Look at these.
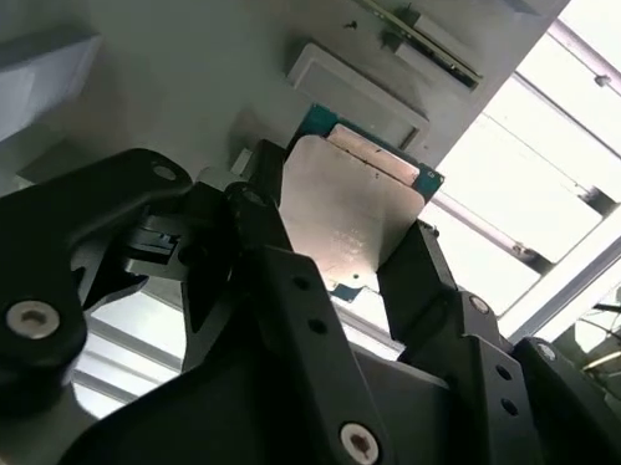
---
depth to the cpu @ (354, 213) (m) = 0.147
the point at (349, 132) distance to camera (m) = 0.138
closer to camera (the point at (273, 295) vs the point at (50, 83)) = point at (273, 295)
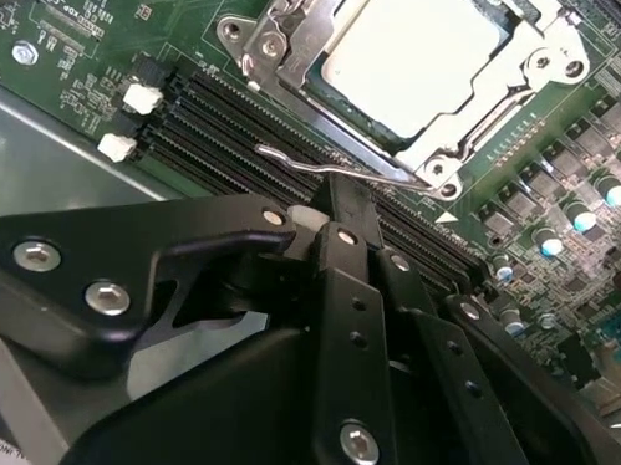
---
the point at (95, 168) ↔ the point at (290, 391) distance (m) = 0.132
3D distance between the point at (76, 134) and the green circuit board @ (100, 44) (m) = 0.035
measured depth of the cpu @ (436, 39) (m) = 0.147
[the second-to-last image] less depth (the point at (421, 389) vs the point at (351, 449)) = point at (351, 449)
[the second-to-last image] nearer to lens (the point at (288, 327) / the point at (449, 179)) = point at (288, 327)
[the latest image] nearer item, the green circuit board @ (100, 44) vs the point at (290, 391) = point at (290, 391)
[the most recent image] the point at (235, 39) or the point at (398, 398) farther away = point at (235, 39)
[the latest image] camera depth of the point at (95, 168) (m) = 0.176
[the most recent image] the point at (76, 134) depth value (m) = 0.177
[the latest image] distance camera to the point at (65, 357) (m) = 0.069
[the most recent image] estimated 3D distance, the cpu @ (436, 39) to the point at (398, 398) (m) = 0.108
